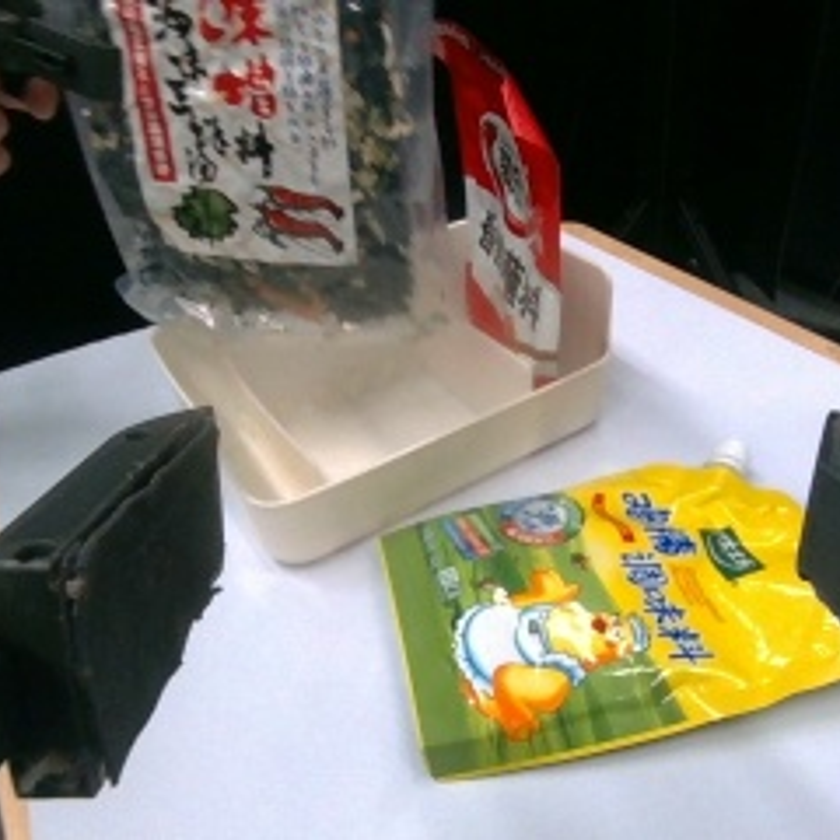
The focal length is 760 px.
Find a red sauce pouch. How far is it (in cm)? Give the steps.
Location: (509, 194)
Edges: (490, 58), (526, 350)
Size in the image = √((526 - 490)² + (350 - 58)²) = 294 px
Actual size ≈ 14.4 cm
Distance = focal length · actual size / size in the image = 760 · 14.4 / 294 = 37.2 cm
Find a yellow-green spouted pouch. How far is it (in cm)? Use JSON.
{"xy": [607, 603], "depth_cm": 32.2}
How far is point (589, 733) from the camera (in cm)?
28.5
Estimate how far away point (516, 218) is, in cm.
37.9
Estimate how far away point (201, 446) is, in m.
0.087
